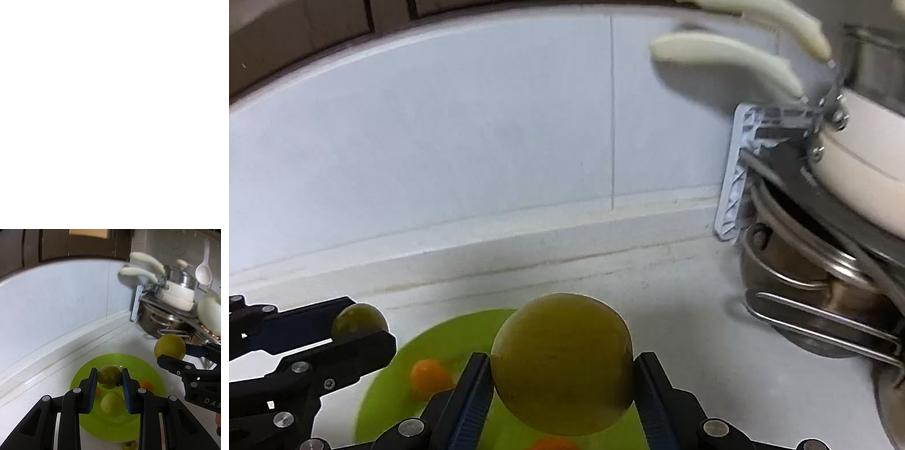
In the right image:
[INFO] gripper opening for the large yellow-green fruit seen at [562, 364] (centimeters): 4.4
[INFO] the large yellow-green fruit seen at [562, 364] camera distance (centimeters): 9.7
